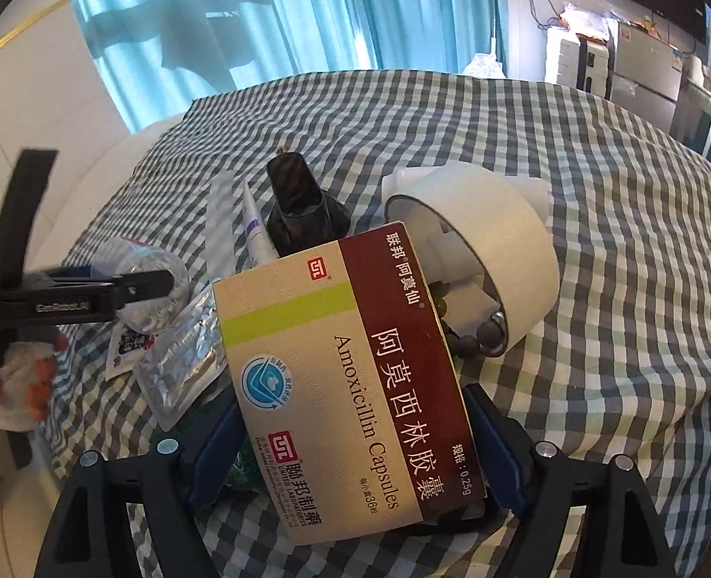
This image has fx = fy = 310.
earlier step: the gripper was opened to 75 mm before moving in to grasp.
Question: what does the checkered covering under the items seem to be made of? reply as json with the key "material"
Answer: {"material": "fabric"}

Question: Nearer to camera: the amoxicillin box near (353, 387), or the spot at (451, 349)? Format: JSON
Answer: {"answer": "amoxicillin box near (353, 387)"}

Question: Determine whether the spot at (592, 215) or the spot at (313, 499) is closer to the camera. Format: JSON
Answer: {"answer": "spot at (313, 499)"}

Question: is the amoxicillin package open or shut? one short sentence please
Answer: it looks shut.

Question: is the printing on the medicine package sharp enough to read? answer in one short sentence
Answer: yes, the large printing is clear enough to read.

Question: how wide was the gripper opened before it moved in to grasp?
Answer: 75 mm

